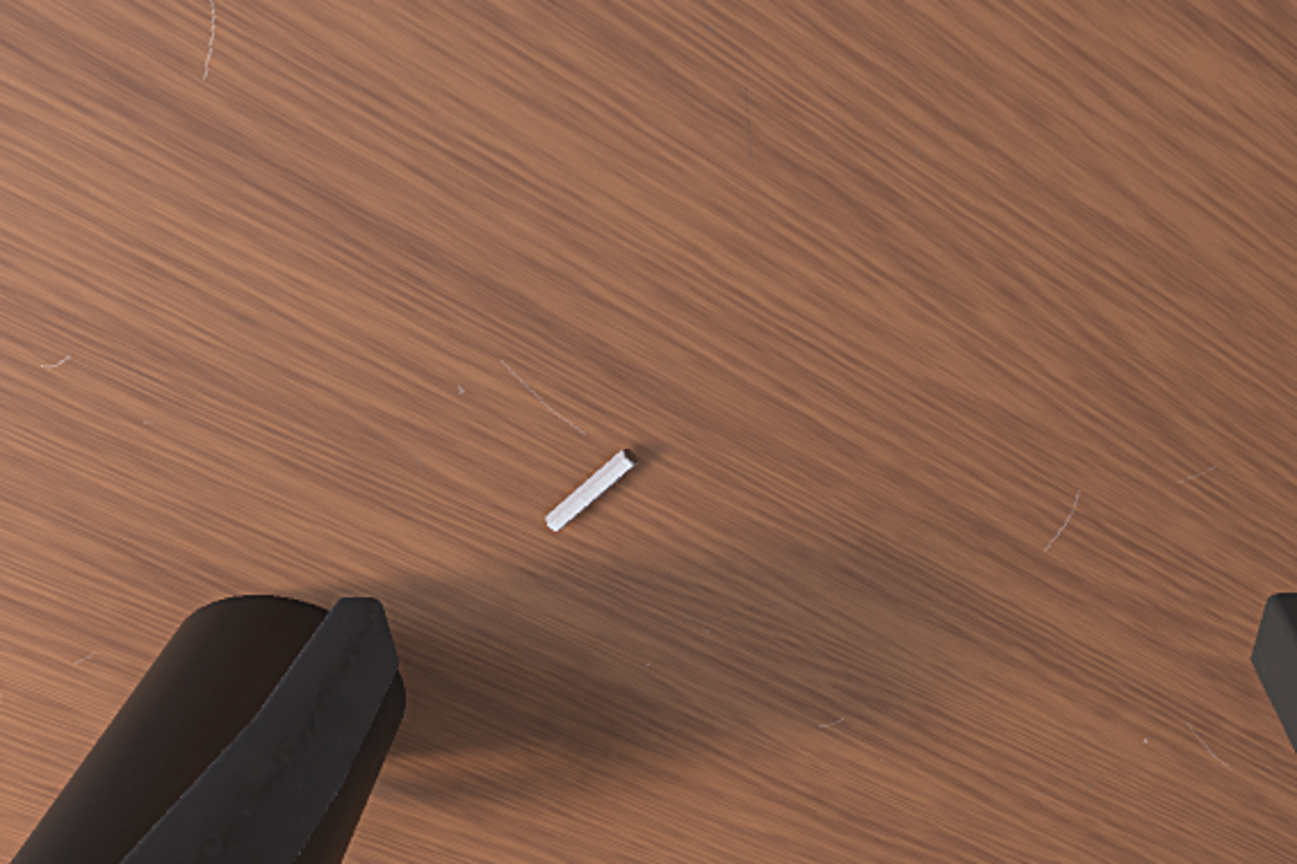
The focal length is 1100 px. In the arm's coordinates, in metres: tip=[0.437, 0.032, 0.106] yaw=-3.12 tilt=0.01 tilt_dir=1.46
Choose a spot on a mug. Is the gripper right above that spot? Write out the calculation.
Mug: pixel (151, 776)
Where the gripper would land: (821, 225)
Offset right in the picture ≈ -0.158 m
Offset up in the picture ≈ -0.108 m
Picture right, in the arm's axes = (cos(yaw), sin(yaw)) = (cos(-3.12), sin(-3.12)) = (-1.000, -0.022)
Picture up, in the arm's axes = (-sin(yaw), cos(yaw)) = (0.022, -1.000)
Move = offset right × picture right + offset up × picture up = -0.158 × (-1.000, -0.022) + (-0.108) × (0.022, -1.000) = (0.156, 0.111) m
Target = tip + move = (0.437, 0.032) + (0.156, 0.111) = (0.593, 0.143) m
Distance to move = √(0.156² + 0.111²) = 0.191 m
Lined up (within 0.02 m)? 0.191 ≥ 0.02, so no
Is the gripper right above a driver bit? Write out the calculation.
Driver bit: pixel (591, 488)
Where the gripper would land: (821, 225)
Offset right in the picture ≈ -0.060 m
Offset up in the picture ≈ -0.069 m
Picture right, in the arm's axes = (cos(yaw), sin(yaw)) = (cos(-3.12), sin(-3.12)) = (-1.000, -0.022)
Picture up, in the arm's axes = (-sin(yaw), cos(yaw)) = (0.022, -1.000)
Move = offset right × picture right + offset up × picture up = -0.060 × (-1.000, -0.022) + (-0.069) × (0.022, -1.000) = (0.058, 0.070) m
Target = tip + move = (0.437, 0.032) + (0.058, 0.070) = (0.495, 0.102) m
Distance to move = √(0.058² + 0.070²) = 0.091 m
Lined up (within 0.02 m)? 0.091 ≥ 0.02, so no
